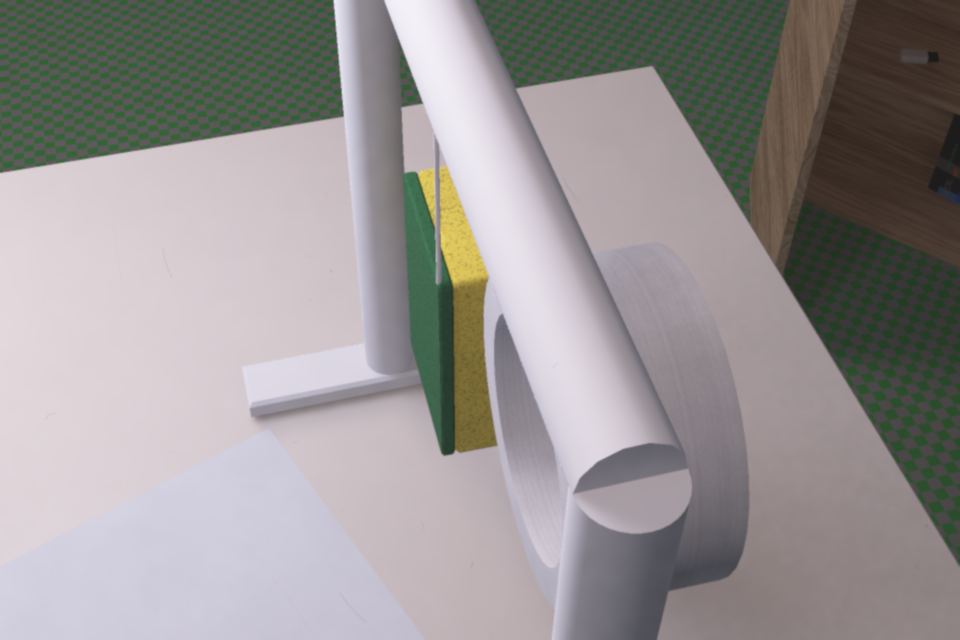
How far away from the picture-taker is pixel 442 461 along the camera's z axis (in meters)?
0.662

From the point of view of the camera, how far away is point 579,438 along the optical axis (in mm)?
265

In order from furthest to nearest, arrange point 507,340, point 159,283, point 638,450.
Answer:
point 159,283 > point 507,340 > point 638,450

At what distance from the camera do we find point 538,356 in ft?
0.927

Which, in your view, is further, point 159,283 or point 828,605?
point 159,283

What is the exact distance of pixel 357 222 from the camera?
60.8cm

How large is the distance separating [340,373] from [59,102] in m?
1.861

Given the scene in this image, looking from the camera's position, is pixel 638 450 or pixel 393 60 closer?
pixel 638 450

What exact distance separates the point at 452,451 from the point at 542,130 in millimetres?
358

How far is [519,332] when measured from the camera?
0.291 metres

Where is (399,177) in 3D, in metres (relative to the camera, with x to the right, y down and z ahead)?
(-0.038, -0.067, 0.588)

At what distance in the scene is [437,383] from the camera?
20.51 inches

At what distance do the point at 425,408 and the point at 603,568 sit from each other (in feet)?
1.373

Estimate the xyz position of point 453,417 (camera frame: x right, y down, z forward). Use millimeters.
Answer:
(-11, 41, 530)

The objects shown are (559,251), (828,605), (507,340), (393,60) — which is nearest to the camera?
(559,251)

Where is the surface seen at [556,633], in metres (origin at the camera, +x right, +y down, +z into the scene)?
(0.019, 0.078, 0.310)

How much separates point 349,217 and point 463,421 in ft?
0.942

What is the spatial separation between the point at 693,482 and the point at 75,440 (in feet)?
1.437

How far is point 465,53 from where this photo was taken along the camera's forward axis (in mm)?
349

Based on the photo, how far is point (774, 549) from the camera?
0.628 metres

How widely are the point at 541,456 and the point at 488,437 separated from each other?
0.458 feet

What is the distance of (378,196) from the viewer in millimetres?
589
